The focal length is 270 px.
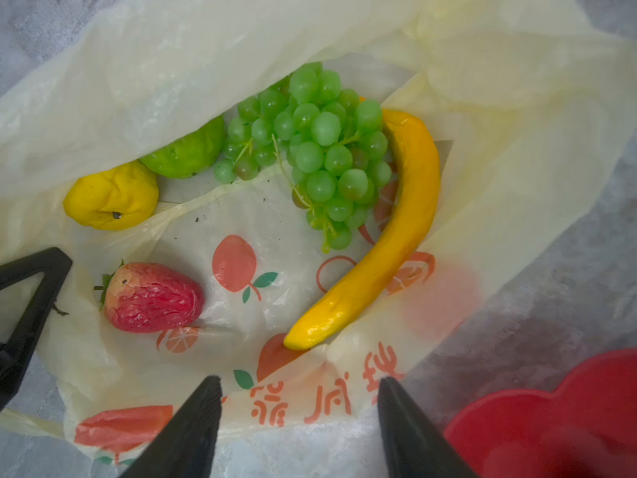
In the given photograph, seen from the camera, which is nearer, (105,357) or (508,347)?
(105,357)

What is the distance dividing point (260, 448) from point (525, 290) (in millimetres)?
228

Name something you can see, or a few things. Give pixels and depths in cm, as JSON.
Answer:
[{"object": "bumpy green fruit", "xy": [185, 152], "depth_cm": 18.9}, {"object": "red strawberry", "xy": [152, 298], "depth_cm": 18.7}, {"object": "yellow lemon", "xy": [113, 196], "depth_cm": 18.2}, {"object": "yellow banana", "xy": [392, 232], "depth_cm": 18.8}, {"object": "pale yellow plastic bag", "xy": [517, 124], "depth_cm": 14.0}]

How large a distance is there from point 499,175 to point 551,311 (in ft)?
0.399

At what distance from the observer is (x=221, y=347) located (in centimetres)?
21.2

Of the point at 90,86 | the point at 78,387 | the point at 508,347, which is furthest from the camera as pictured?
the point at 508,347

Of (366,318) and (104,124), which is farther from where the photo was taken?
(366,318)

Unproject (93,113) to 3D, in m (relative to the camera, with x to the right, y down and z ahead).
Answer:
(-0.099, -0.052, 0.112)

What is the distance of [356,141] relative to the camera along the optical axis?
18.4cm

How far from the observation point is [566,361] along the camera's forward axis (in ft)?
0.645

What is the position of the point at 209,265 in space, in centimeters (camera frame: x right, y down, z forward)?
(-9.3, 2.1, 22.2)

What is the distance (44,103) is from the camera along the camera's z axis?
103 mm

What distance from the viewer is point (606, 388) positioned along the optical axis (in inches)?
6.57

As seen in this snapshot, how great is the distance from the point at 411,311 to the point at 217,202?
0.172m

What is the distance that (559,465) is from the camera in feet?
0.623

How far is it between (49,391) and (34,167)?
0.727 feet

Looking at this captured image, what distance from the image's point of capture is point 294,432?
0.207m

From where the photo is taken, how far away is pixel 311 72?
0.168m
